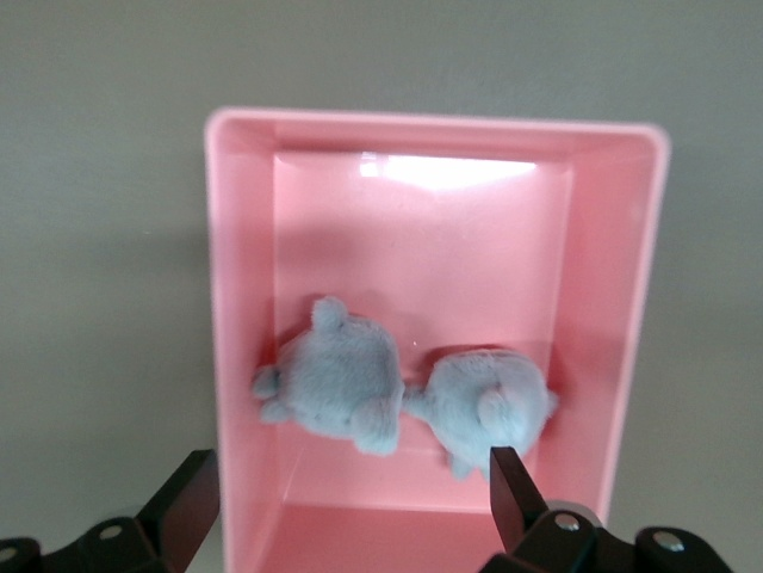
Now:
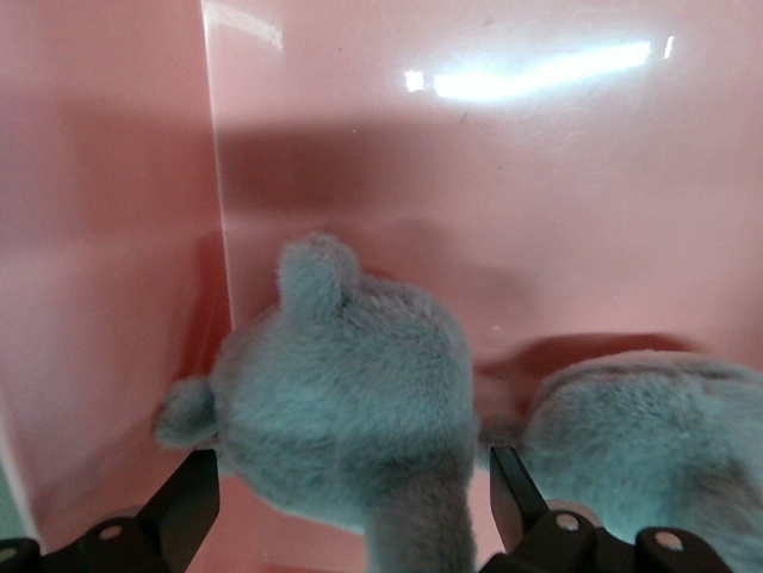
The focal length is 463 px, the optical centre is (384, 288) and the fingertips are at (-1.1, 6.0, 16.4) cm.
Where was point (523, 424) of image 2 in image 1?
[424, 386]
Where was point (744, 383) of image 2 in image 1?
[514, 358]
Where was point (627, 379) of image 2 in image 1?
[465, 357]
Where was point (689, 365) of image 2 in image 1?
[494, 352]
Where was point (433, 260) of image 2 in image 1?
[381, 308]
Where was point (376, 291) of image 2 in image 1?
[354, 321]
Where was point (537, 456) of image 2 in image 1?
[429, 397]
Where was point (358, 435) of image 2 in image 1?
[348, 379]
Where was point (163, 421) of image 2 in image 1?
[256, 384]
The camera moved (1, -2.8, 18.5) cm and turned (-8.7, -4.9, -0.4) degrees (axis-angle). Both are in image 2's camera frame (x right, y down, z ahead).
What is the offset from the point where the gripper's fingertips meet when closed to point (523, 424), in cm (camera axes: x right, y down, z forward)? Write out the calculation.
In image 1: (424, 386)
Lens distortion: small
With the camera's turn undone = (424, 386) rotated by (8.7, 4.9, 0.4) degrees = (463, 315)
Parallax in y = 315 − 424 = -109 px
Pixels from centre = 315 − 288 = 27 px
Depth = (focal length × move down − pixels from centre × move ahead) ÷ parallax = (463 × (-2.8) − 27 × 18.5) ÷ (-109) = (-1296.4 − 499.5) ÷ (-109) = -1795.9 ÷ (-109) = 16.5 cm
Right of the camera = (x − centre x) × depth ÷ focal length = (523 − 384) × 16.5 ÷ 463 = 5.0 cm
Down from the camera = (y − centre y) × depth ÷ focal length = (424 − 288) × 16.5 ÷ 463 = 4.8 cm
From the fingertips = (right, down, depth) − fingertips = (5.0, 4.8, 16.5) − (-1.1, 6.0, 16.4) = (6.1, -1.2, 0.1) cm
Between the fingers? no
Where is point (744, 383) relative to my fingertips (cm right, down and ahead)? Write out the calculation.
In image 1: (514, 358)
Lens distortion: small
With the camera's turn undone = (514, 358) rotated by (8.7, 4.9, 0.4) degrees = (556, 289)
Parallax in x = 556 − 744 = -188 px
Pixels from centre = 556 − 384 = 172 px
Depth = (focal length × move right − pixels from centre × move ahead) ÷ parallax = (463 × 1 − 172 × 18.5) ÷ (-188) = (463 − 3182) ÷ (-188) = -2719 ÷ (-188) = 14.5 cm
Right of the camera = (x − centre x) × depth ÷ focal length = (744 − 384) × 14.5 ÷ 463 = 11.3 cm
Down from the camera = (y − centre y) × depth ÷ focal length = (383 − 288) × 14.5 ÷ 463 = 3.0 cm
From the fingertips = (right, down, depth) − fingertips = (11.3, 3.0, 14.5) − (-1.1, 6.0, 16.4) = (12.4, -3.0, -1.9) cm
Between the fingers? no
